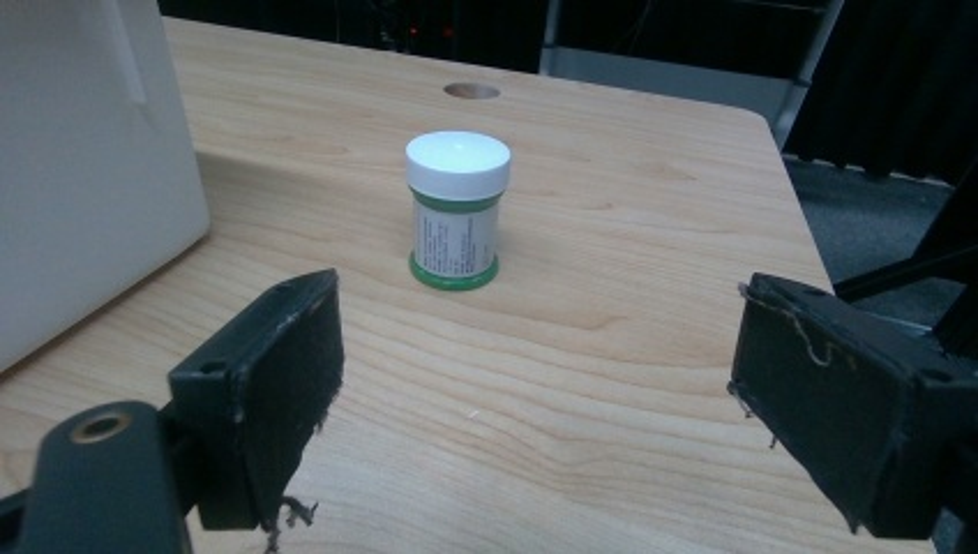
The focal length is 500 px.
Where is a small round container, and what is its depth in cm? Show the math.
Position in the image: (457, 158)
Endpoints: (457, 132), (457, 289)
Size in the image = 289 - 132 = 157 px
Real size: about 6.5 cm
Depth = focal length * real size / size in the image = 500 * 6.5 / 157 = 20.7 cm
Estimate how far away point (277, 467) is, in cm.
6.9
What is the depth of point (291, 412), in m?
0.07
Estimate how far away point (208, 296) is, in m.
0.20
